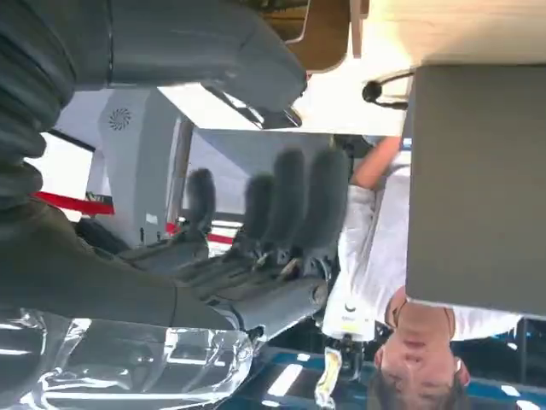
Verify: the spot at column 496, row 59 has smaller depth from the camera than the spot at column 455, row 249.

No.

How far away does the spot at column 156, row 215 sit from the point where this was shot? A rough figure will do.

144 cm.

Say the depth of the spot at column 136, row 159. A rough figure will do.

134 cm.

